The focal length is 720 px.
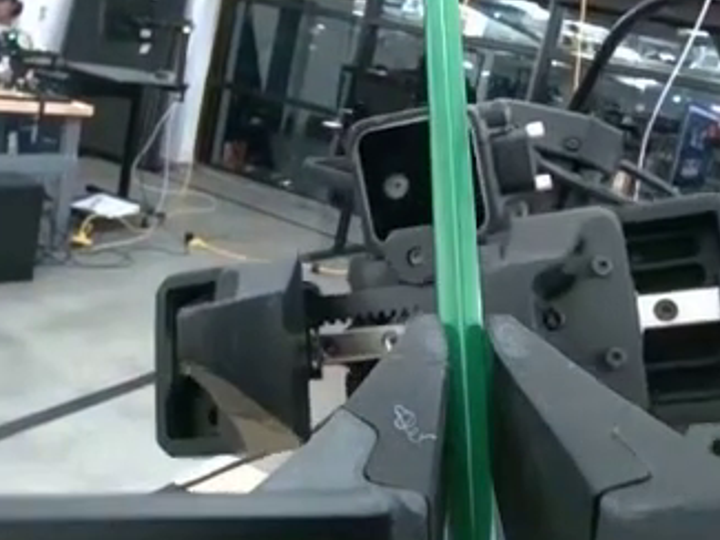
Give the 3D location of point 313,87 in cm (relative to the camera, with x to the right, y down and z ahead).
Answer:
(-32.4, -129.6, 502.5)

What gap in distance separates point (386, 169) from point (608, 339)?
10.0cm

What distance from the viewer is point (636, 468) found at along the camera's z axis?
62 mm

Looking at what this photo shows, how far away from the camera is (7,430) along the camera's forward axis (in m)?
2.298

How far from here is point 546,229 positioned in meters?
0.195

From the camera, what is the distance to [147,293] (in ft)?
11.748

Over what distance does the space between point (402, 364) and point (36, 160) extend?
385.5cm

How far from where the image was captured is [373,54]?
4793mm

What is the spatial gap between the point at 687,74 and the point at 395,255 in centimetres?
421.3

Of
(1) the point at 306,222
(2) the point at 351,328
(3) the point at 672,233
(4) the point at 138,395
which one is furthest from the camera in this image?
(1) the point at 306,222

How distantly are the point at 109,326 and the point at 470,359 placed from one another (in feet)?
10.628

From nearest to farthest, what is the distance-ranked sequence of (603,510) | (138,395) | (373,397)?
(603,510) → (373,397) → (138,395)

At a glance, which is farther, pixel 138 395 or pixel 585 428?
pixel 138 395

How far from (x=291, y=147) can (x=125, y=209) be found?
1386 mm

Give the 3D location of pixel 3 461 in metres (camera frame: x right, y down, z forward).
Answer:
(-1.029, 0.550, 2.152)

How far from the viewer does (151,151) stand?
16.533 ft

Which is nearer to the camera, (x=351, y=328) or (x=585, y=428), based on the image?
(x=585, y=428)

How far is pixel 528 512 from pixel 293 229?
15.724ft

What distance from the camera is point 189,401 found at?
24.6 cm

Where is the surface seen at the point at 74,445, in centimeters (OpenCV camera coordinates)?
(-87.7, 53.8, 228.3)

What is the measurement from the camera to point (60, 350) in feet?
9.401

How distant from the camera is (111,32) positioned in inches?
153.71

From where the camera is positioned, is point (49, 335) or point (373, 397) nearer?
point (373, 397)
